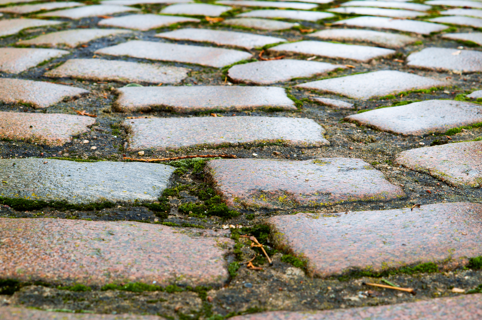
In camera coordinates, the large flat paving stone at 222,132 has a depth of 57.0cm.
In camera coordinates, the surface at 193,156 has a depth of 53.4cm.
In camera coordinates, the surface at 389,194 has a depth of 48.5cm.
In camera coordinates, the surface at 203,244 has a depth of 42.8cm.
